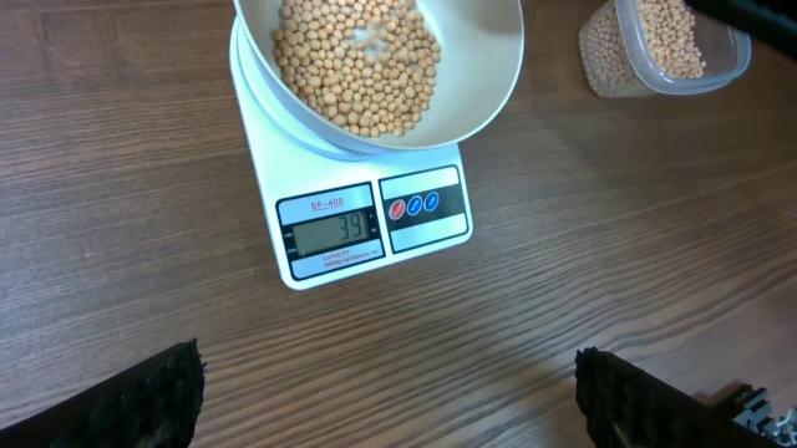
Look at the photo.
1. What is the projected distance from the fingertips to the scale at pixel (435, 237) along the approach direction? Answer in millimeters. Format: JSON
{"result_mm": 203}
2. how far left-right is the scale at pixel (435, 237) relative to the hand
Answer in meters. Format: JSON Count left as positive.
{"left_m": -0.027}
